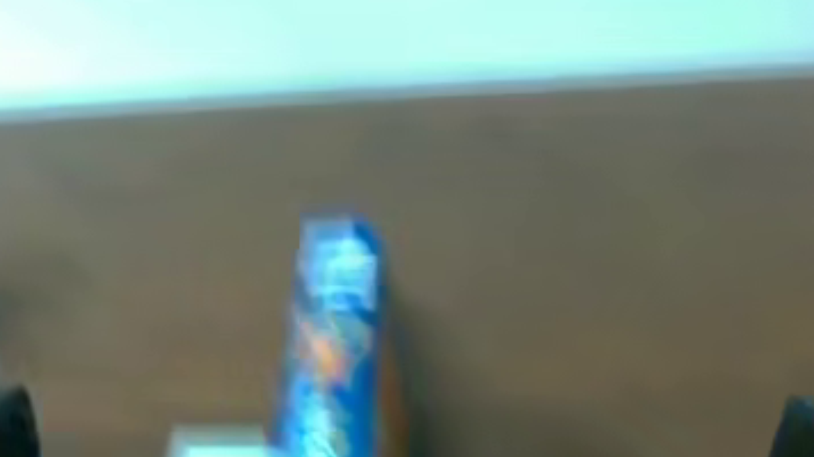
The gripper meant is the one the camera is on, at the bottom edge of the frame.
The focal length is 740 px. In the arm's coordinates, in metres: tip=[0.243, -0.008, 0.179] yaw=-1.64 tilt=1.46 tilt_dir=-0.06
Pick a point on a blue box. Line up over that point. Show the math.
Blue box: at (337, 371)
Going straight down, the gripper lands: below the picture
Offset right in the picture ≈ -0.028 m
Offset up in the picture ≈ 0.101 m
Picture right, in the arm's axes = (cos(yaw), sin(yaw)) = (cos(-1.64), sin(-1.64)) = (-0.069, -0.998)
Picture up, in the arm's axes = (-sin(yaw), cos(yaw)) = (0.998, -0.069)
Move = offset right × picture right + offset up × picture up = -0.028 × (-0.069, -0.998) + 0.101 × (0.998, -0.069) = (0.103, 0.021) m
Goal = tip + move = (0.243, -0.008) + (0.103, 0.021) = (0.346, 0.013) m
Distance to move = √(0.103² + 0.021²) = 0.105 m
Lined up already (within 0.02 m)? 0.105 ≥ 0.02, so no
